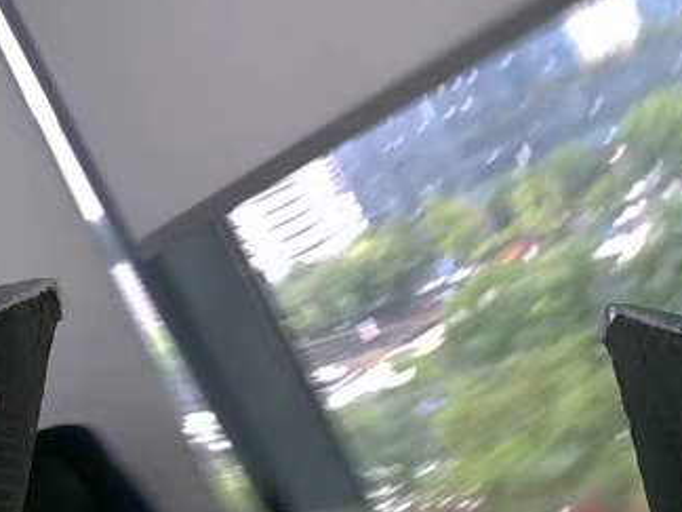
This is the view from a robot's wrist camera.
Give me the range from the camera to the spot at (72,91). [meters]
approximately 0.990 meters
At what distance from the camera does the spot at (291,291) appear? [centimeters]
approximately 89.4 centimeters
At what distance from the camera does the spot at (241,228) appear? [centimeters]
approximately 92.9 centimeters
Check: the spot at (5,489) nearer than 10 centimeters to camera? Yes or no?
yes
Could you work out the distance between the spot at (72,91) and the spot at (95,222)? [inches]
approximately 6.5 inches
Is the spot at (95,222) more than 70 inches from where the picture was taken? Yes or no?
no
